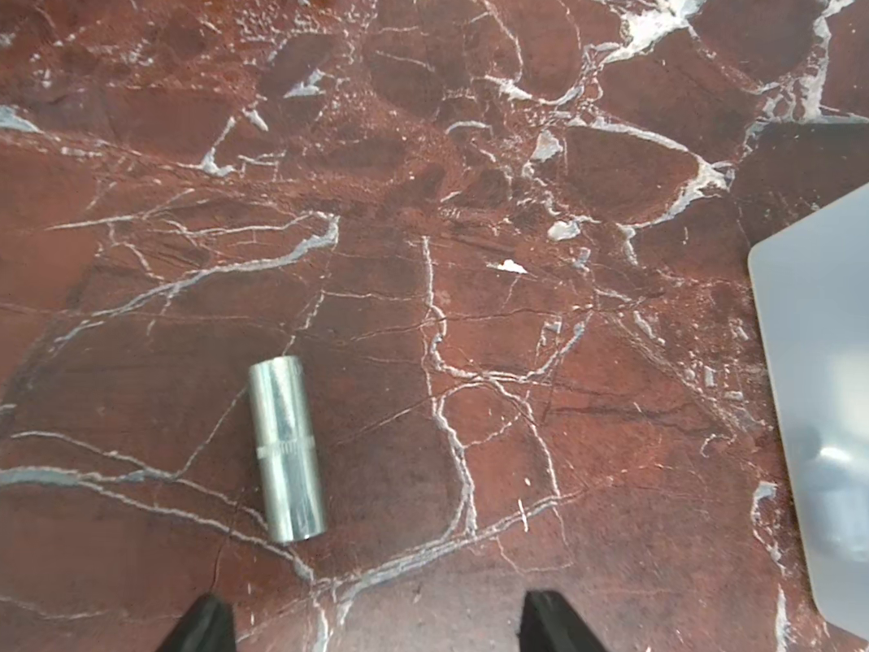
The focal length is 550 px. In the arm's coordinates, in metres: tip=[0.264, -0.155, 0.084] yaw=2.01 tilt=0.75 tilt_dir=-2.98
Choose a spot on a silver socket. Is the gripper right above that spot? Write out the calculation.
Silver socket: pixel (288, 462)
Going straight down, the gripper lands at: (315, 545)
Offset right in the picture ≈ -0.010 m
Offset up in the picture ≈ 0.023 m
Picture right, in the arm's axes = (cos(yaw), sin(yaw)) = (cos(2.01), sin(2.01)) = (-0.425, 0.905)
Picture up, in the arm's axes = (-sin(yaw), cos(yaw)) = (-0.905, -0.425)
Move = offset right × picture right + offset up × picture up = -0.010 × (-0.425, 0.905) + 0.023 × (-0.905, -0.425) = (-0.017, -0.019) m
Goal = tip + move = (0.264, -0.155) + (-0.017, -0.019) = (0.247, -0.174) m
Length of the move = √((-0.017)² + (-0.019)²) = 0.025 m
Lined up (within 0.02 m)? 0.025 ≥ 0.02, so no
